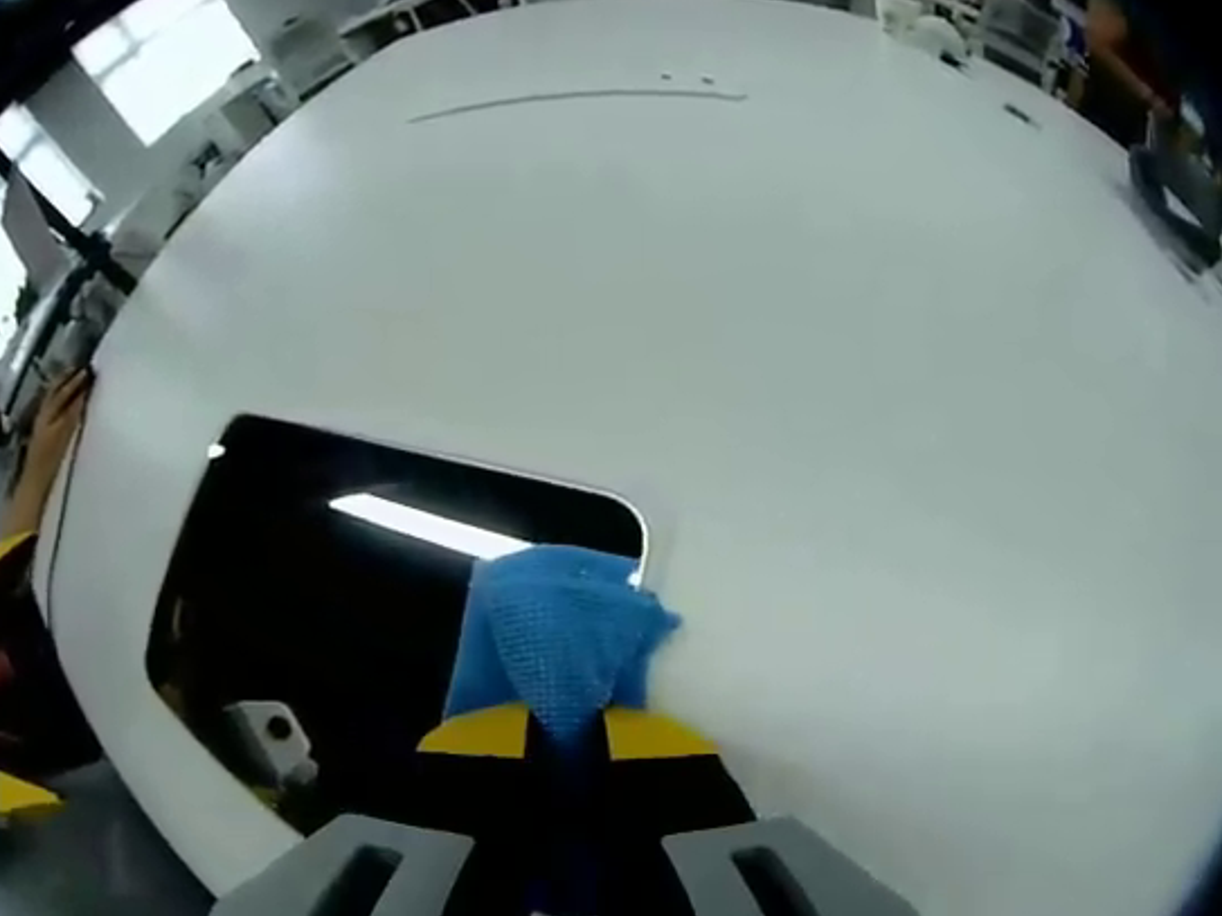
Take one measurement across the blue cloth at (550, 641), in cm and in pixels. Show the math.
Real size: about 4.8 cm
Opposite edges: (463, 621), (647, 663)
Size in the image = sqrt((647 - 463)^2 + (663 - 621)^2) = 189 px
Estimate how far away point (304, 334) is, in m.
0.232
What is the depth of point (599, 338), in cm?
17.7
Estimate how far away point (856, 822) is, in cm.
9.4
